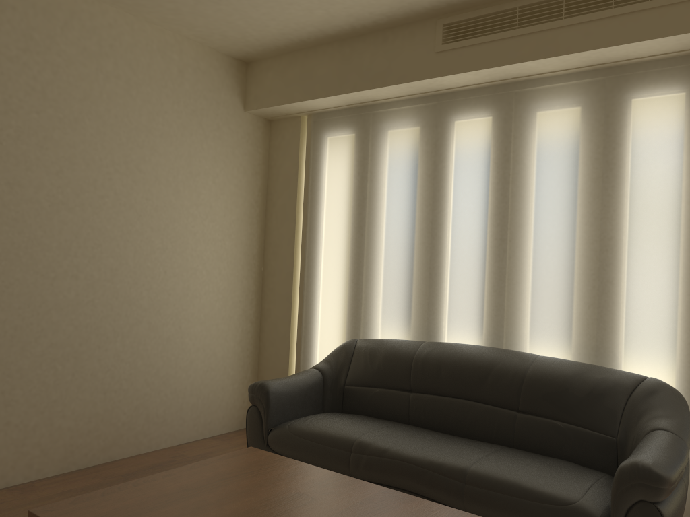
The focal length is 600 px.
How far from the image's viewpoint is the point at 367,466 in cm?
307

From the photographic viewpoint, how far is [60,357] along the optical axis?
369cm

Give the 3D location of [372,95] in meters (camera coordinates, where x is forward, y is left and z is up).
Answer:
(4.26, -0.19, 1.16)

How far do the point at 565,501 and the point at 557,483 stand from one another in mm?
126

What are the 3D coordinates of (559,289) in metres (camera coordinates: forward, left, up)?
(3.56, -1.28, -0.19)

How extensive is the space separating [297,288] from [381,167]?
1.24m

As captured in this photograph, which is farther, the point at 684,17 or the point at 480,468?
the point at 684,17

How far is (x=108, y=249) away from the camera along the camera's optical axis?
12.9 ft

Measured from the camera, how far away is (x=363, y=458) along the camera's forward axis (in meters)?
3.10

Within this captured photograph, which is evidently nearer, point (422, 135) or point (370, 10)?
point (370, 10)

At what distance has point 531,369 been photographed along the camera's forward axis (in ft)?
10.8

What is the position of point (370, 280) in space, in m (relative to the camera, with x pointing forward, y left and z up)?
(4.38, -0.19, -0.16)

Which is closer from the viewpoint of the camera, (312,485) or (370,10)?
(312,485)

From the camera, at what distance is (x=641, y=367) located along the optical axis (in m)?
3.28

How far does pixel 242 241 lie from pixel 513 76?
243cm

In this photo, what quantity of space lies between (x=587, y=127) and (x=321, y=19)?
1.84 metres

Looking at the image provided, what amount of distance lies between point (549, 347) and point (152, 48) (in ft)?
10.8

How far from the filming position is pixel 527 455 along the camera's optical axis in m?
2.99

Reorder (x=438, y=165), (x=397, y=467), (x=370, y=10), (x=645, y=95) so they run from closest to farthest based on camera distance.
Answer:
(x=397, y=467) → (x=645, y=95) → (x=370, y=10) → (x=438, y=165)

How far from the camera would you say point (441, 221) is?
13.3 feet

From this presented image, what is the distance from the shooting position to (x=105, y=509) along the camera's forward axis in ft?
6.75

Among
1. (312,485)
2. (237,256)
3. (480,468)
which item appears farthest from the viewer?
(237,256)

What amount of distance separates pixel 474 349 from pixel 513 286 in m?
0.49
